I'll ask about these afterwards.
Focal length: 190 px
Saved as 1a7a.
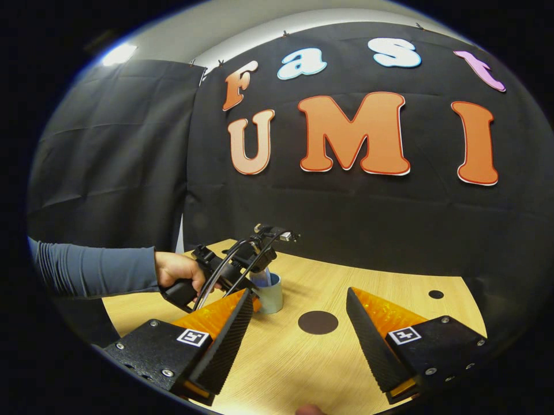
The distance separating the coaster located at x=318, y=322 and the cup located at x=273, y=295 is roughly 4.9 inches.
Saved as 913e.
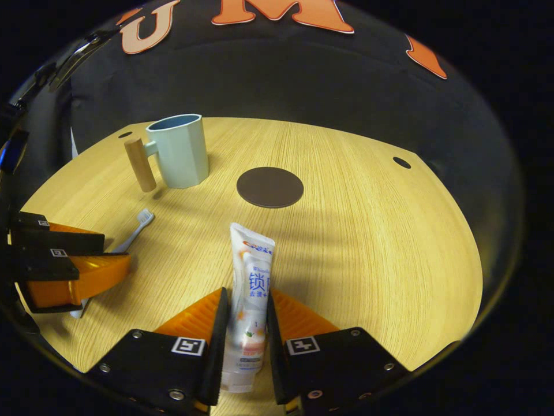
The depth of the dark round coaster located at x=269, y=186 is 9.5 inches.
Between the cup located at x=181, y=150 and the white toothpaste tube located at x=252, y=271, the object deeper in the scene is the cup.
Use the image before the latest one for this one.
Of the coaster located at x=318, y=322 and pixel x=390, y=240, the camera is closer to the coaster located at x=318, y=322.
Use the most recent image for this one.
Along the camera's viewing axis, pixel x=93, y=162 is 11.1 inches out.
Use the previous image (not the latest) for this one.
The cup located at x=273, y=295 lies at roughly 14.4 inches from the camera.
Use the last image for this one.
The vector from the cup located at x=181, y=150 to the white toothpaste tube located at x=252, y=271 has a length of 6.7 inches.
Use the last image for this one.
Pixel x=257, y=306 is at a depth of 4.3 inches.
